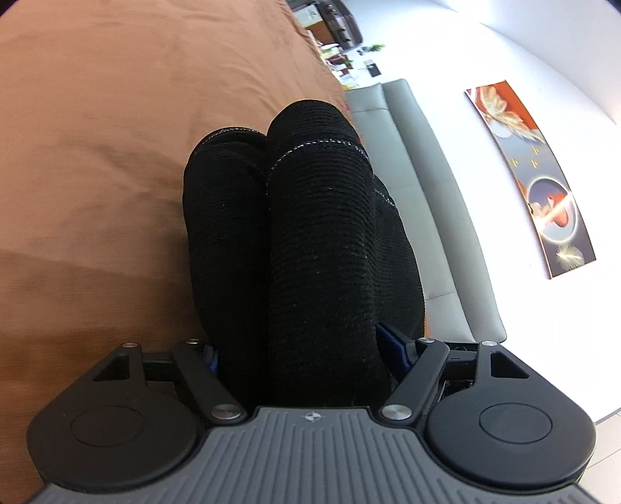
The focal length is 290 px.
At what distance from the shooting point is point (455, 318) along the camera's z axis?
1396mm

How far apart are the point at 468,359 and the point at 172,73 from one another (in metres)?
0.39

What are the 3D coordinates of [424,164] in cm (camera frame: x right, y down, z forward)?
(67.8, -57.9, 159.2)

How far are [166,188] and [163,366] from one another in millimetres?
206

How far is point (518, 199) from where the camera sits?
1.43 meters

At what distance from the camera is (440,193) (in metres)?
1.55

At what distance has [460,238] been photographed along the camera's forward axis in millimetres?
1475

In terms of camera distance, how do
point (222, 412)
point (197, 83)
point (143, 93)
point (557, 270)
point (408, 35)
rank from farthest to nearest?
1. point (408, 35)
2. point (557, 270)
3. point (197, 83)
4. point (143, 93)
5. point (222, 412)

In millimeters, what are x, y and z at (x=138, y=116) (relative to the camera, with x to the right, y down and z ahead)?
(-169, -140, 218)

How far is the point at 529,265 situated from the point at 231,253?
1.82 m

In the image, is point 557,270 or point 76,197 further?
point 557,270

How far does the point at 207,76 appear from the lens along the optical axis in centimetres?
33.8

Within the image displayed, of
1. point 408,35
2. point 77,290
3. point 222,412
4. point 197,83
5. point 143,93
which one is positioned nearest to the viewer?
point 222,412

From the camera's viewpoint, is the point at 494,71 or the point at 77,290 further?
the point at 494,71

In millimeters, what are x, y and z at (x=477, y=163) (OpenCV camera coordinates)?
(1061, -620, 1564)

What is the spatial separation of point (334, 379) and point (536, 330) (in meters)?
1.85

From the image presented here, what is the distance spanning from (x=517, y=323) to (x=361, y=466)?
1839mm

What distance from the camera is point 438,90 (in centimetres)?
171.2

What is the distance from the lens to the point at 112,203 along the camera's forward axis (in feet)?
0.62

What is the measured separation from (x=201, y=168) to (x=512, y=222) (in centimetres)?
182.9

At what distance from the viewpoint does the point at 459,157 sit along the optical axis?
5.300 ft

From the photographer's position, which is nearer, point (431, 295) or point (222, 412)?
point (222, 412)

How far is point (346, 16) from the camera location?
5.687 ft
